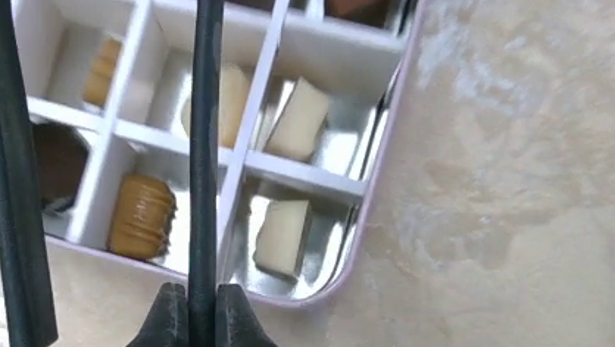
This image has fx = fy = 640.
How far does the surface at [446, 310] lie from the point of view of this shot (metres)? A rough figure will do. 0.26 m
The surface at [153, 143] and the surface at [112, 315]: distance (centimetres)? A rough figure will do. 8 cm
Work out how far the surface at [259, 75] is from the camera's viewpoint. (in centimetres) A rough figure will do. 22 cm
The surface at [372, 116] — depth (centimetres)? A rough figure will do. 26 cm
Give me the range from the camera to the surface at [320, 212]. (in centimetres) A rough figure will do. 25 cm
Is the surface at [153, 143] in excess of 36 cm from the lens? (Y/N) N
